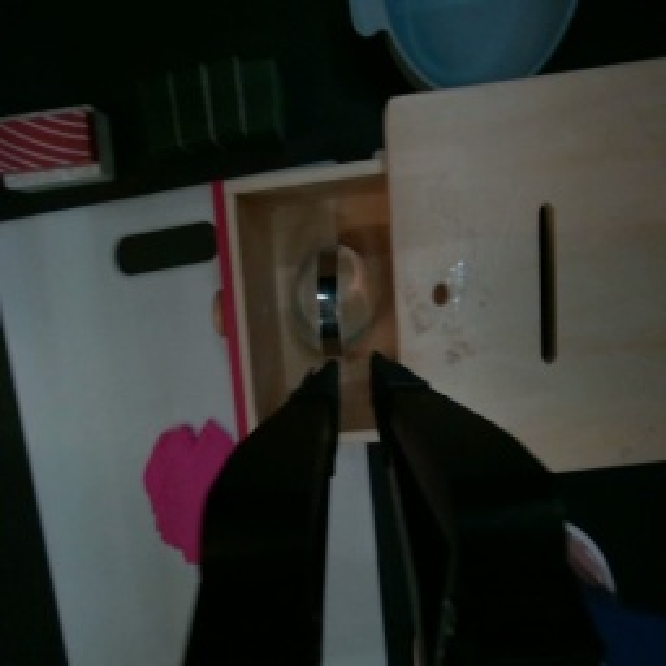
Prompt: depth of the point at x=326, y=290
[inches]
Response: It's roughly 9.6 inches from the lens.

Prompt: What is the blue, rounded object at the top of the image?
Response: It appears to be a bowl with a small tab or handle on its rim.

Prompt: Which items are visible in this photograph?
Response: Visible items include a blue bowl, a wooden drawer holding a shiny rounded object, a wooden board with a slot, a white board with a handle hole, a bright pink lump, a red-patterned block and a dark green striped item.

Prompt: Work out how far the point at x=173, y=500 is from the camera's viewpoint. [inches]
Response: Maybe 13.5 inches.

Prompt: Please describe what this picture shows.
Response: The picture is a dim overhead view of dark gripper fingers reaching towards an open wooden compartment that contains a shiny rounded object, with boards, a bowl and other small items around it on a dark surface.

Prompt: which of the point at x=469, y=459 and the bowl at x=479, y=35 does the camera see from farther away
Response: The more distant is the bowl at x=479, y=35.

